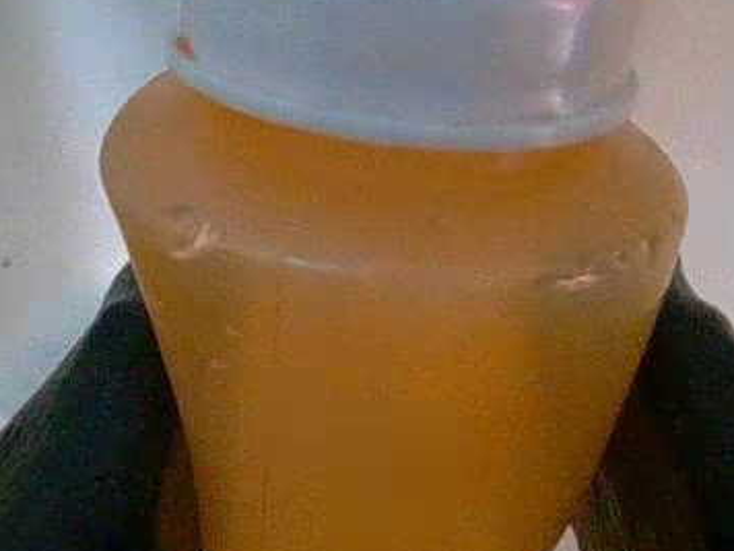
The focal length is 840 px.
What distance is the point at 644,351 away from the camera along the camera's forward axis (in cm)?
7.1

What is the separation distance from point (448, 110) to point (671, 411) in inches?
1.18

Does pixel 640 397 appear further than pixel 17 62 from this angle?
No

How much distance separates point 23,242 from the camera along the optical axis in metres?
0.235

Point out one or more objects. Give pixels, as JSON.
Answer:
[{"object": "bottle", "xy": [401, 360]}]

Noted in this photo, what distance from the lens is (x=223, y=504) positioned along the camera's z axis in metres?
0.067

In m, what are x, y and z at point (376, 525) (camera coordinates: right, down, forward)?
(0.001, 0.019, 0.064)

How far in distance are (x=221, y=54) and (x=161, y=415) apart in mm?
28

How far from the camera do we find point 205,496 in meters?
0.067

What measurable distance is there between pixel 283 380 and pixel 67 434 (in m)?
0.017

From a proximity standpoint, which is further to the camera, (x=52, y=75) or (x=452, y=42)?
(x=52, y=75)

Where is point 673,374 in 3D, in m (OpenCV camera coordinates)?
(0.024, 0.008, 0.068)

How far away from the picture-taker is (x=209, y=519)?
69 millimetres

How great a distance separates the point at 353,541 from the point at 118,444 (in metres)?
0.020

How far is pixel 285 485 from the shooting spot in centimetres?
6.3

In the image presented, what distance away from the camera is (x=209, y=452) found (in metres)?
0.065

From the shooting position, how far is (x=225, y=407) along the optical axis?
0.202ft
